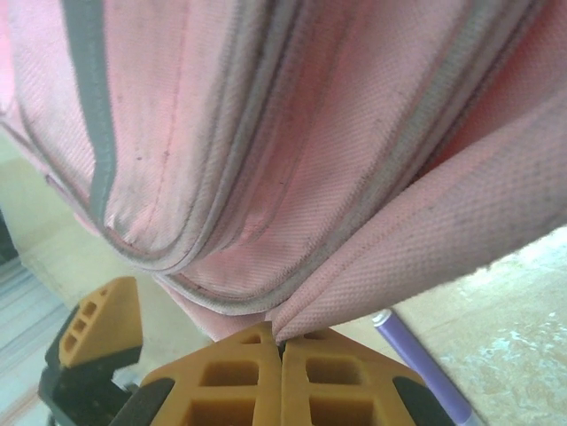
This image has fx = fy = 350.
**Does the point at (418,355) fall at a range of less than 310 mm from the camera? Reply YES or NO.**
YES

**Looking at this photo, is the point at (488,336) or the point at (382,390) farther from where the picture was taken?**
the point at (488,336)

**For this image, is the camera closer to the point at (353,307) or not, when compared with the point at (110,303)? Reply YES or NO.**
YES

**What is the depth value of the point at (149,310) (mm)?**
488 mm

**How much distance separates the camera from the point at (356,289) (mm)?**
65 mm

